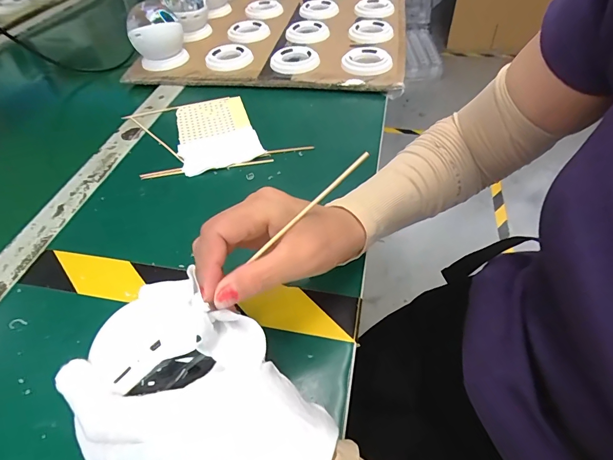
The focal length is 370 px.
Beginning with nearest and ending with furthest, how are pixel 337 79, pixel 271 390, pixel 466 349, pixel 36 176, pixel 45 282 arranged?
pixel 271 390 → pixel 45 282 → pixel 466 349 → pixel 337 79 → pixel 36 176

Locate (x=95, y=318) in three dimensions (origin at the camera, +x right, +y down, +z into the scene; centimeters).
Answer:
(-17.0, 7.1, 29.4)

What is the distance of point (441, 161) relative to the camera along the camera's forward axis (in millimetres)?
333

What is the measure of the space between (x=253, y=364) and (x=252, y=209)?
0.088m

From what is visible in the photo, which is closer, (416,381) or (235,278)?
(235,278)

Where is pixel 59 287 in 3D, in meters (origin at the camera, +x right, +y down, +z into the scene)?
(-0.215, 0.050, 0.318)

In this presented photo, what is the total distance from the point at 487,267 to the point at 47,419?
427mm

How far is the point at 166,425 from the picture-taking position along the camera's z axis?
0.179 m

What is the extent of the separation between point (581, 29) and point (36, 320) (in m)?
0.438

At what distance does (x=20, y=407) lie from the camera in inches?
9.91

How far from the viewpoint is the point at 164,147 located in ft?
1.475

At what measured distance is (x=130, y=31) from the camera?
54.4 centimetres

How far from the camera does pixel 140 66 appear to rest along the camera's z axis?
0.607m

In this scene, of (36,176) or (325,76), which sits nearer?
(325,76)

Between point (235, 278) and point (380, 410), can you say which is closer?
point (235, 278)

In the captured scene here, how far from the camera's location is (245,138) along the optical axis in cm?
44.1

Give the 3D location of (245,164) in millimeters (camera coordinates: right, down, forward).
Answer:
(-70, -76, 418)

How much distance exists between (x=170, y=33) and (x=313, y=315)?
517 millimetres

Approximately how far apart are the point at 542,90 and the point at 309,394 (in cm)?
27.5

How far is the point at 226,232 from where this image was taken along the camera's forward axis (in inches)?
8.17

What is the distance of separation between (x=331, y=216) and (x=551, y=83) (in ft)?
0.614

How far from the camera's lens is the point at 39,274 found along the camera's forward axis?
1.081 ft

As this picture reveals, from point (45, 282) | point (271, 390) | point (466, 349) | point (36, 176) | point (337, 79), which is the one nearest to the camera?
point (271, 390)
